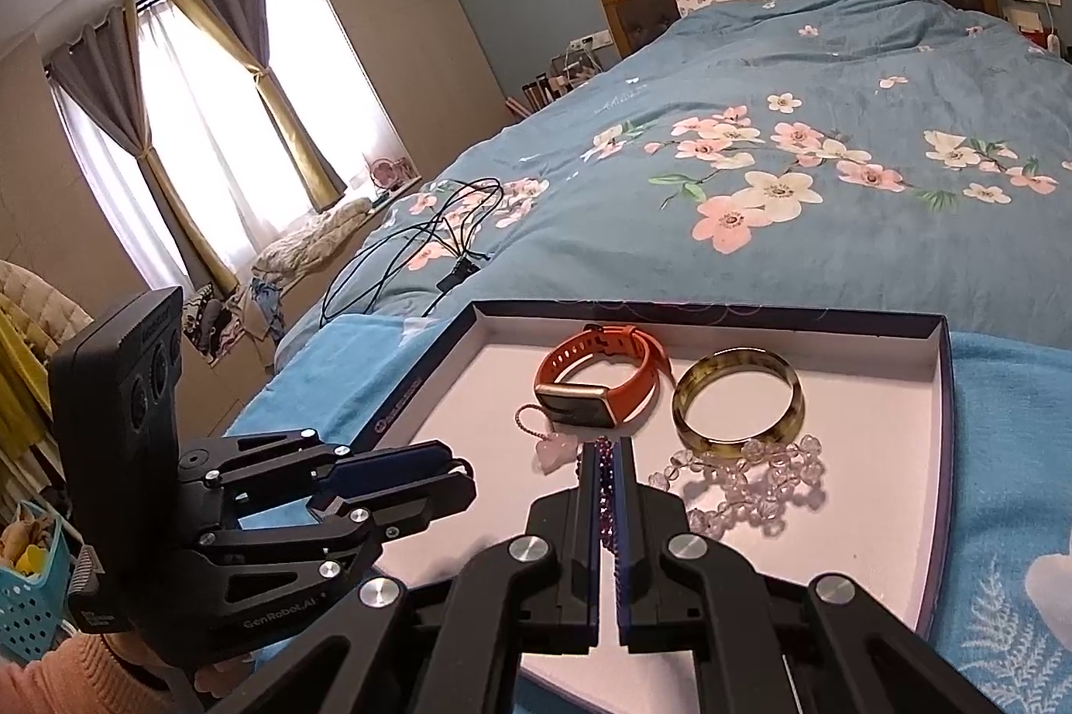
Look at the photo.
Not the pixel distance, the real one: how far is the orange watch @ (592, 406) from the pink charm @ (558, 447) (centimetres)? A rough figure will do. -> 3 centimetres
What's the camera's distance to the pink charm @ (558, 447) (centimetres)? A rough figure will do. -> 24 centimetres
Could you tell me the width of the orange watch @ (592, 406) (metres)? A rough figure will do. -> 0.07 metres
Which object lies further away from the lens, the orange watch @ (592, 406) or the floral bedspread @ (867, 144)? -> the floral bedspread
